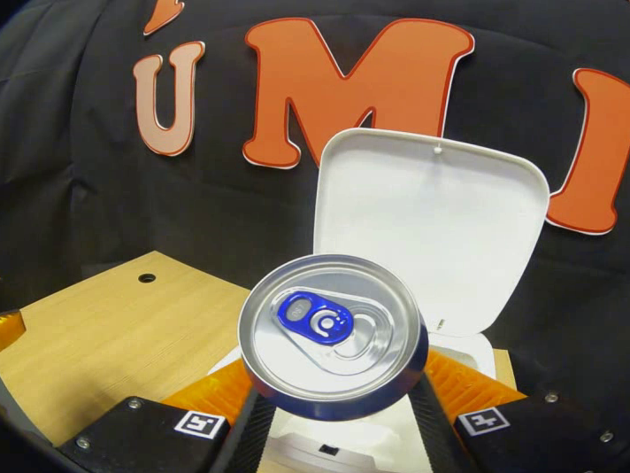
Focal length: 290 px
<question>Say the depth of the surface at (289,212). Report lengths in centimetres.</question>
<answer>It's 49.8 centimetres away.</answer>
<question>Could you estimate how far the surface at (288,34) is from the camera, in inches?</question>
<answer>Around 12.2 inches.</answer>
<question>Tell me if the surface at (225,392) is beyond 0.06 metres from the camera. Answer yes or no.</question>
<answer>yes</answer>
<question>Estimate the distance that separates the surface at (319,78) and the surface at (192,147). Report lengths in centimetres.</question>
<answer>The distance is about 31.0 centimetres.</answer>
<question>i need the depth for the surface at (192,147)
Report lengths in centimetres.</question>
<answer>The surface at (192,147) sits about 51.0 centimetres away.</answer>
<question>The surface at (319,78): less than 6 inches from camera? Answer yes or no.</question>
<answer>no</answer>
